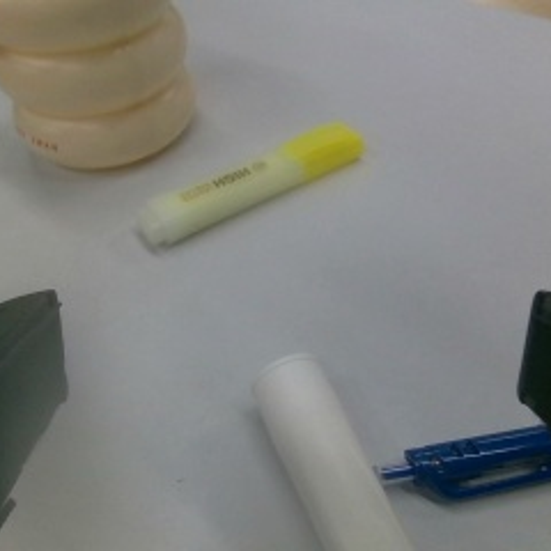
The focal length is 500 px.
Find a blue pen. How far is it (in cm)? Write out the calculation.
Position in the image: (485, 460)
Endpoints: (471, 437), (481, 493)
Apparent size = sqrt((481 - 471)^2 + (493 - 437)^2) = 57 px
True size: about 1.6 cm
Depth = focal length * true size / apparent size = 500 * 1.6 / 57 = 14.0 cm
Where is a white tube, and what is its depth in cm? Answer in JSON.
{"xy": [331, 458], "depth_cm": 14.2}
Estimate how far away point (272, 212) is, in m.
0.24
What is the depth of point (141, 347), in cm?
19.3
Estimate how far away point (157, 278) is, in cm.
21.6
